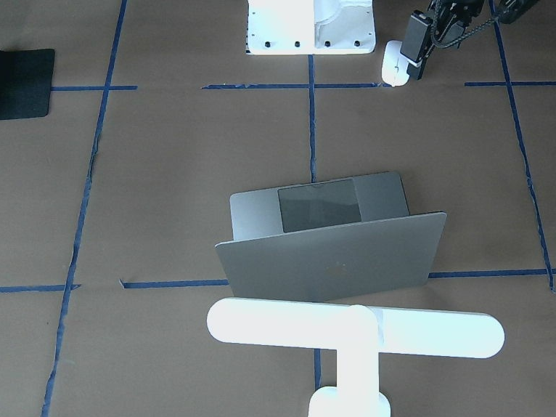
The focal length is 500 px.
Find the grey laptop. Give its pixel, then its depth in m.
(348, 238), 0.665 m
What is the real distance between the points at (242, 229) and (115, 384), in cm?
30.2
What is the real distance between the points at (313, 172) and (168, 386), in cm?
42.7
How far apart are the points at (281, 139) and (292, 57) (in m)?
0.192
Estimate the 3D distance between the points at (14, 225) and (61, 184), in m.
0.100
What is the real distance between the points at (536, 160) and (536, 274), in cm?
23.3
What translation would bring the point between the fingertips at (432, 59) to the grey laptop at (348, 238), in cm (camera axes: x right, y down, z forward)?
-11.9, 24.8, -3.5
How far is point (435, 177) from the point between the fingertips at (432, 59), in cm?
27.2
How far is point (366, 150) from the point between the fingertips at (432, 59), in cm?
27.4
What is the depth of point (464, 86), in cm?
101.6
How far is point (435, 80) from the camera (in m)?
1.015
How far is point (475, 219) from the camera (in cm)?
89.3
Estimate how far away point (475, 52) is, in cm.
105.8
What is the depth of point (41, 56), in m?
1.001
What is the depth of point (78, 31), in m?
1.023
